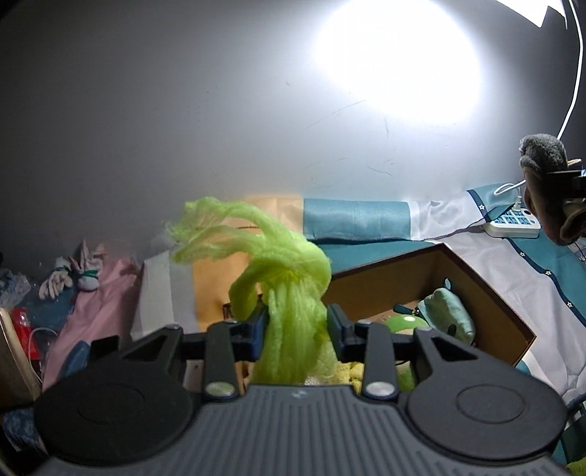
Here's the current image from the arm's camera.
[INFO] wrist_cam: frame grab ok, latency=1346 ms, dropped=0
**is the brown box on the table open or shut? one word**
Open

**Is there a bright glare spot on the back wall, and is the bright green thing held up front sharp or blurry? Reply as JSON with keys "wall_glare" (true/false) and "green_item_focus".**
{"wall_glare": true, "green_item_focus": "blurry"}

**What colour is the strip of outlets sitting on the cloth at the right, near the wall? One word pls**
White

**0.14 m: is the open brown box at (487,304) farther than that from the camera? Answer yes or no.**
Yes

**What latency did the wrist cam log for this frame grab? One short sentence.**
The logged latency was 1346 ms.

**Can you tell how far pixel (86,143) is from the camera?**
0.396 m

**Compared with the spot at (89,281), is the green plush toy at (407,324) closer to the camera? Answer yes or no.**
Yes

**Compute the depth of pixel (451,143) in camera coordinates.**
0.533 m

